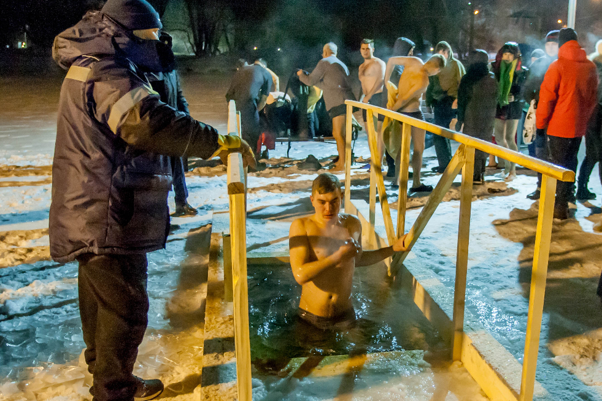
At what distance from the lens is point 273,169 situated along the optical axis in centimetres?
963

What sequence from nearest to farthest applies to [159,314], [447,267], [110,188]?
[110,188] < [159,314] < [447,267]

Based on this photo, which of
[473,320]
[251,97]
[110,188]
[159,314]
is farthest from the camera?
[251,97]

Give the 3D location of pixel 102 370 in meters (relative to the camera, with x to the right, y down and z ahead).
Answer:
(-0.90, 0.77, 2.69)

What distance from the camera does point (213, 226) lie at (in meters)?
5.30

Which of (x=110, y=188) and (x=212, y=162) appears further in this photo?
(x=212, y=162)

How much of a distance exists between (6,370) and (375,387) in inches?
81.5

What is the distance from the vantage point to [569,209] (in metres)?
6.44

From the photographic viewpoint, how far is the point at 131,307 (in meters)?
2.69

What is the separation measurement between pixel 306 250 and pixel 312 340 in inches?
27.5

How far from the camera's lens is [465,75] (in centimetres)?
771

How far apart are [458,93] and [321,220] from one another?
499cm

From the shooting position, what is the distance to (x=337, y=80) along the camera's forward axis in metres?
8.97

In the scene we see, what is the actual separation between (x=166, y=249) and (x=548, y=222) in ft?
13.2

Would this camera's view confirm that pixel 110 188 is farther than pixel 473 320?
No

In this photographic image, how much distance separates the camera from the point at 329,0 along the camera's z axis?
43.5 metres

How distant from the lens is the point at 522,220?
20.2 ft

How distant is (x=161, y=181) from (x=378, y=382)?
1.48m

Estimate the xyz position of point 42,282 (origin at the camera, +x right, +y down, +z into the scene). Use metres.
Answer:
(-1.99, 0.65, 4.68)

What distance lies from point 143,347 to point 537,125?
4513 mm

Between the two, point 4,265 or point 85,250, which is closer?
point 85,250

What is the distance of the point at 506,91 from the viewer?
7993 mm

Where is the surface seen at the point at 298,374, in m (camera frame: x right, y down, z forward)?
(-0.01, 0.93, 3.08)
